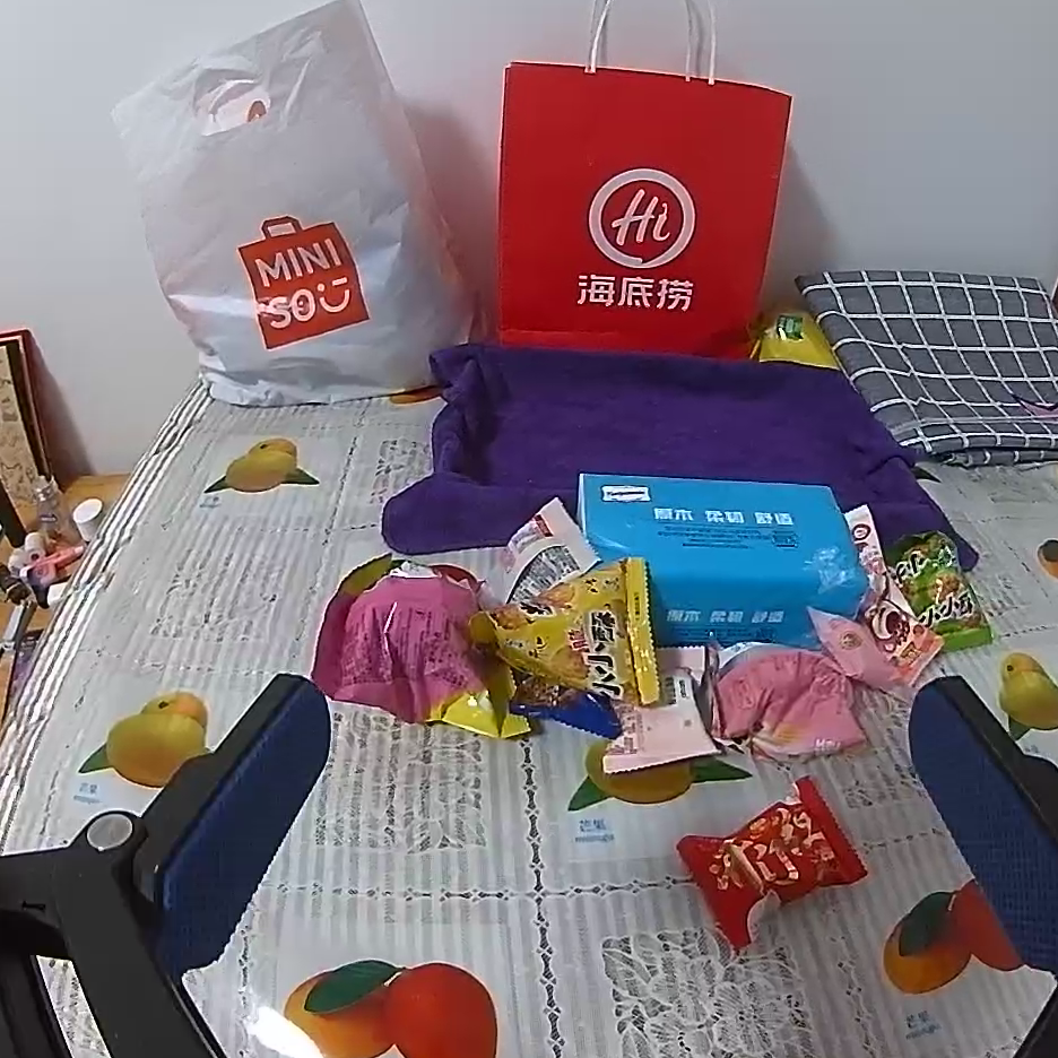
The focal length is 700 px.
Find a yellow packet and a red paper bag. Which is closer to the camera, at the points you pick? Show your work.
Yellow packet: at (579, 634), depth ≈ 29.5 cm
Red paper bag: at (635, 180), depth ≈ 50.0 cm
Depths: 29.5 < 50.0
Answer: yellow packet
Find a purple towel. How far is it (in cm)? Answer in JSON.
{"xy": [529, 419], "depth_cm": 54.0}
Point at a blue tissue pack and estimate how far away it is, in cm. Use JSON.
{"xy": [736, 557], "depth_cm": 35.0}
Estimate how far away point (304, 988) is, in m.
0.195
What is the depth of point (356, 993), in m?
0.199
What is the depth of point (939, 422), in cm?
55.3
